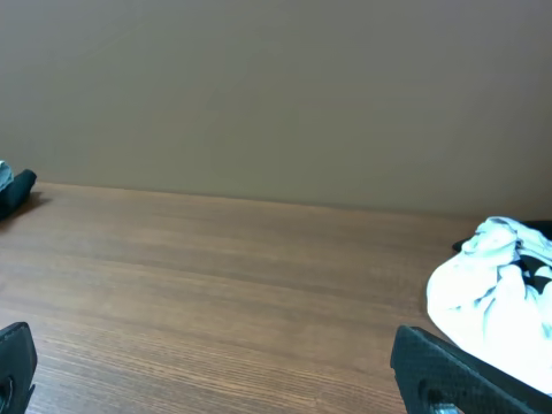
Given the gripper's current pointing direction, how far ahead of the fingertips is the white garment seen at 522,328? Report lengths in millimetres. Just the number. -> 194
how much do we shift the wrist sideways to center the fingers on the white garment seen at 522,328
Report lengths in millimetres. Just the number. Count right as positive. -> +276
